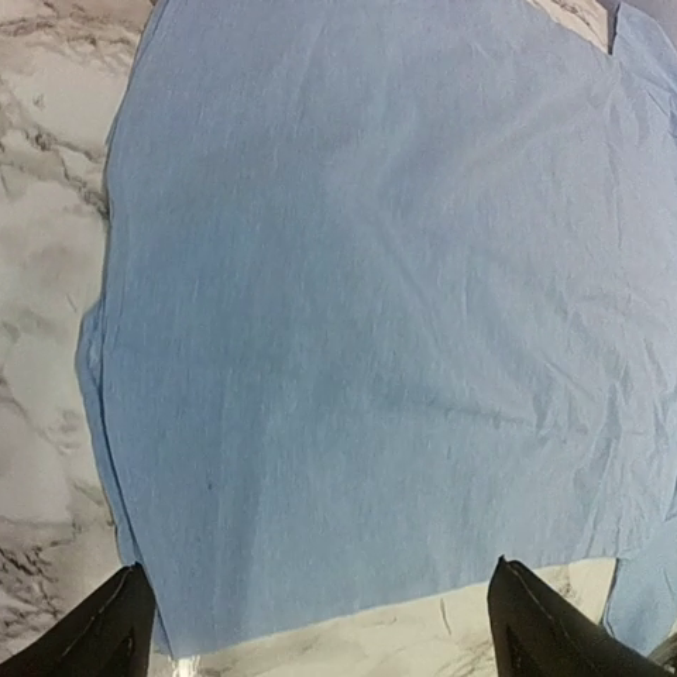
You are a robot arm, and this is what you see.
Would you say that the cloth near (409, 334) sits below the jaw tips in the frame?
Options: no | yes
no
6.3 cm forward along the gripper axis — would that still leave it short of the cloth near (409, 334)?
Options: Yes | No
Yes
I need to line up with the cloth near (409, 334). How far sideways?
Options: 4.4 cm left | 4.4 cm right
4.4 cm right
